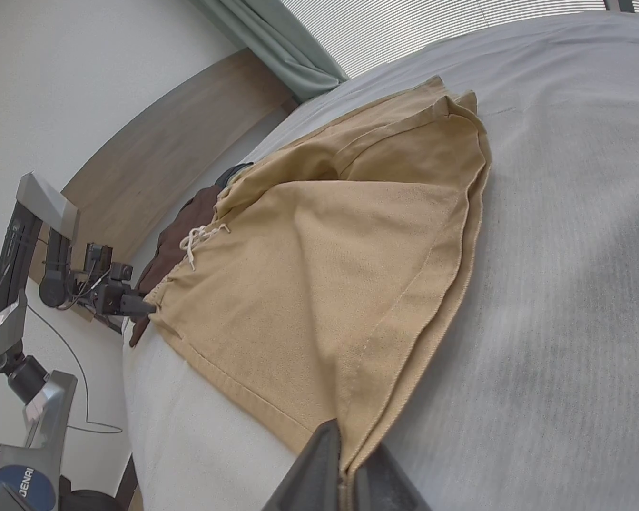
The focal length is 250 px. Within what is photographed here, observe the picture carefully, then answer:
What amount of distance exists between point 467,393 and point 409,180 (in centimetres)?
13.4

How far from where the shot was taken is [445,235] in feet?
0.367

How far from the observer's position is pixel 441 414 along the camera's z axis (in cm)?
6.8

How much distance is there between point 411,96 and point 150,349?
52.5cm

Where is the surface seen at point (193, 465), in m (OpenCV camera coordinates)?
(-0.092, 0.139, 0.123)

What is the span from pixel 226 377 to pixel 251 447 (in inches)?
2.22

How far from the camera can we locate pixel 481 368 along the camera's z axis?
70 millimetres

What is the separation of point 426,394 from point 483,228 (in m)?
0.083

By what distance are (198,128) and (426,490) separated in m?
1.319

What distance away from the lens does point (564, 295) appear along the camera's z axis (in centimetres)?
6.4

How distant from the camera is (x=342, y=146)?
0.687 ft

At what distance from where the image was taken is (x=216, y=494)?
0.098 m

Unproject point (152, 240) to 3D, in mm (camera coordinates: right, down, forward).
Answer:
(-670, -75, 907)

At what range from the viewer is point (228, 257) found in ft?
0.886

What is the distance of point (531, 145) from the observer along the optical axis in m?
0.121

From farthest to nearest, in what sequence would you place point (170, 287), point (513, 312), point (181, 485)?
point (170, 287) → point (181, 485) → point (513, 312)

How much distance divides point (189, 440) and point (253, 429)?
8.0 cm

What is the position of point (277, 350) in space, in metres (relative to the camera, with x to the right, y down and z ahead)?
(-0.026, 0.057, 0.142)

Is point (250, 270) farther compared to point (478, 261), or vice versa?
point (250, 270)

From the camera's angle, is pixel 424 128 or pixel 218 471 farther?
pixel 424 128

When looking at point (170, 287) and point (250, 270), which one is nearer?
point (250, 270)

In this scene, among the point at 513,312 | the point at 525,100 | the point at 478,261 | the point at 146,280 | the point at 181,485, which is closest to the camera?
the point at 513,312

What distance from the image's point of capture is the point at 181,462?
132 millimetres
